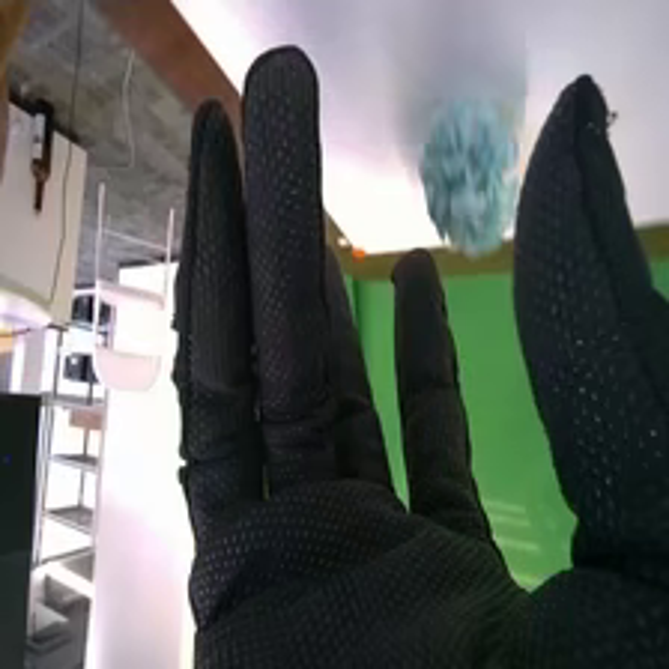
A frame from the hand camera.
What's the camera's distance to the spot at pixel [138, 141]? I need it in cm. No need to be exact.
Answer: 190 cm.
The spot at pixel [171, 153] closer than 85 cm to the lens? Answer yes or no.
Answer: No.
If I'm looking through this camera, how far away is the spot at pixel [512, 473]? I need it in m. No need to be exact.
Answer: Its depth is about 0.99 m.
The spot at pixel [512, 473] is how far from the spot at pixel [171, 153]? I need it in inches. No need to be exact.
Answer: It's about 76 in.
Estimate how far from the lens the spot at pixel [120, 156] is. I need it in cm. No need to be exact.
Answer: I'd say 203 cm.
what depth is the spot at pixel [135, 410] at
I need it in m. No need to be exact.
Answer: Around 2.95 m.
